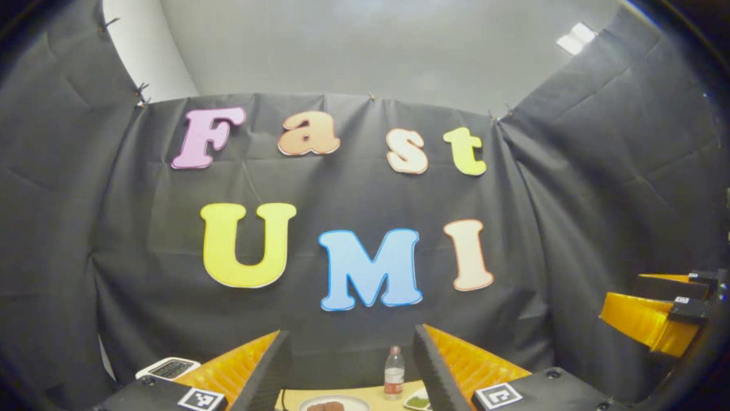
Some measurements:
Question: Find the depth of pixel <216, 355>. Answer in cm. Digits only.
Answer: 64.7

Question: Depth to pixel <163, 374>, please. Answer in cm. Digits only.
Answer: 37.8

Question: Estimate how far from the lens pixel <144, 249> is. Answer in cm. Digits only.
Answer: 69.4

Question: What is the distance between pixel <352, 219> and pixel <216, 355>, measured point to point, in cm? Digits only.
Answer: 75.9

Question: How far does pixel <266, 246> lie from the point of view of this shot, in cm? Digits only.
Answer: 82.8

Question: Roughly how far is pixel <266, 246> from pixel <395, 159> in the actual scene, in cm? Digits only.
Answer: 65.5

